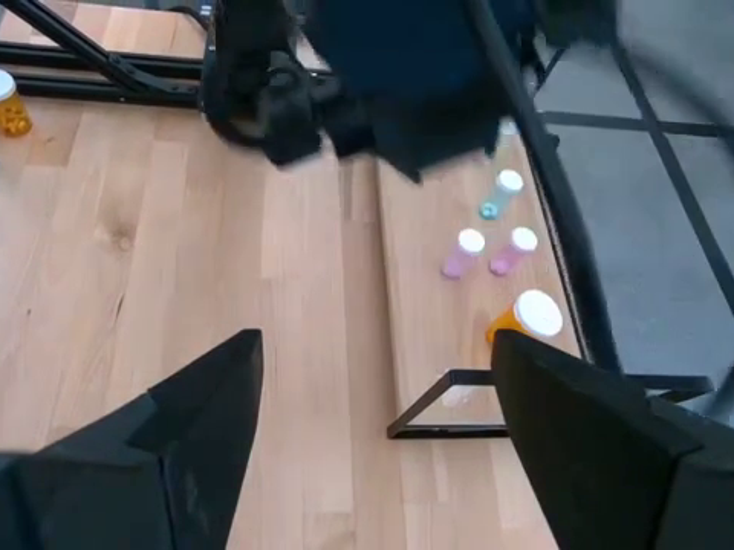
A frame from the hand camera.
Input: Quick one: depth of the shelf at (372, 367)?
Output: ~522 millimetres.
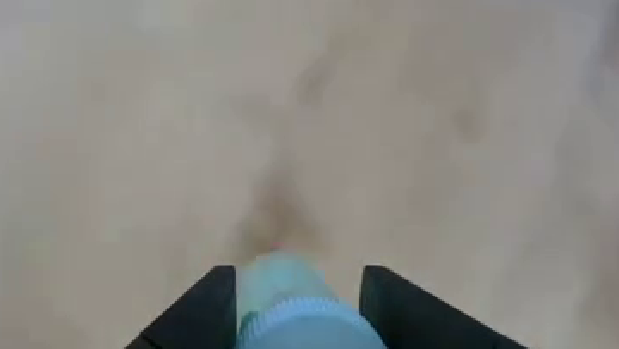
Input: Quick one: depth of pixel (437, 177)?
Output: ~306 millimetres.
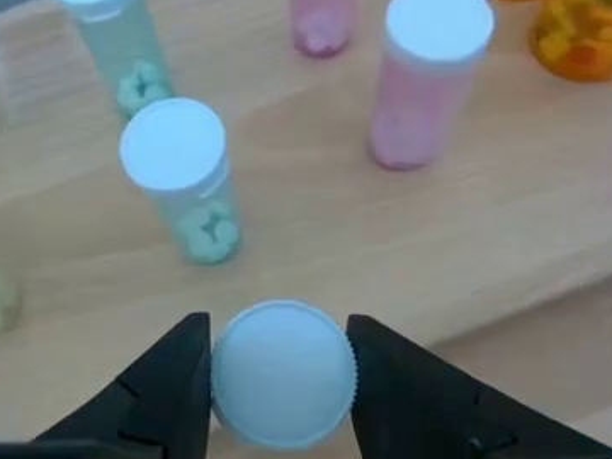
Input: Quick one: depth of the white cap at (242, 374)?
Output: ~96 millimetres.
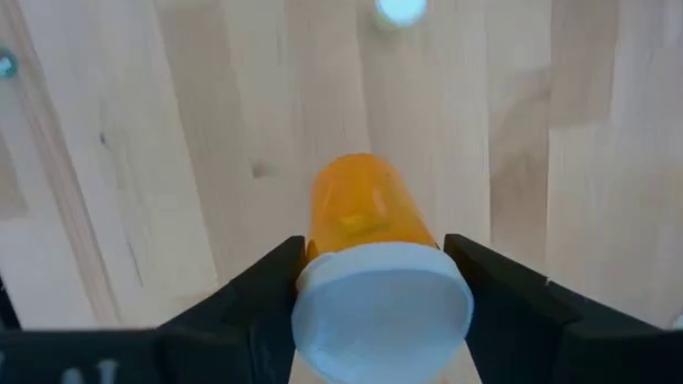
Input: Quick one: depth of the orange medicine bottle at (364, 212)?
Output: ~100 millimetres.
